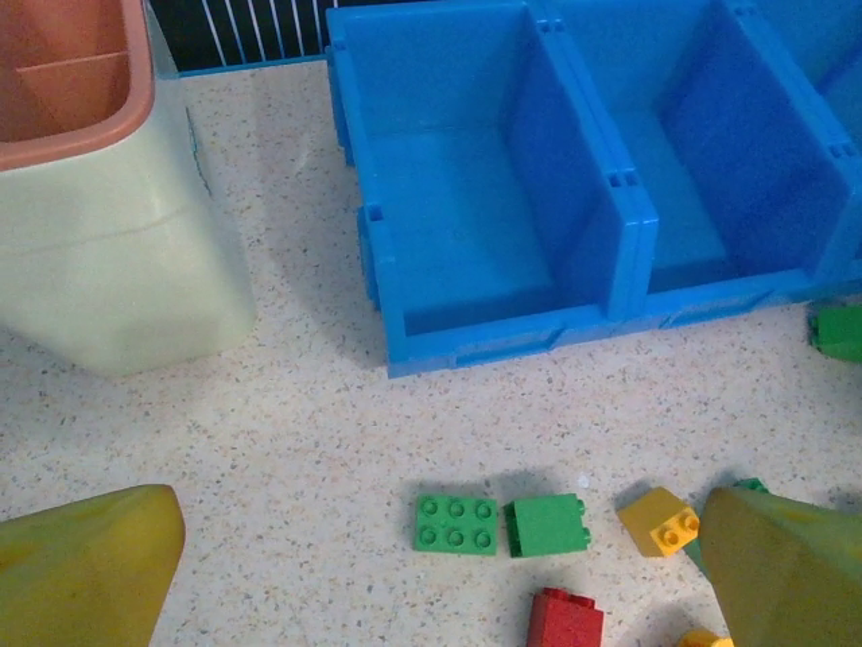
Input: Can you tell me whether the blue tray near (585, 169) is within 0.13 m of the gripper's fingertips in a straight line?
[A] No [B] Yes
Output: [A]
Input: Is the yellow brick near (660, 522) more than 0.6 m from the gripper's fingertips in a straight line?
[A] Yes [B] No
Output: [B]
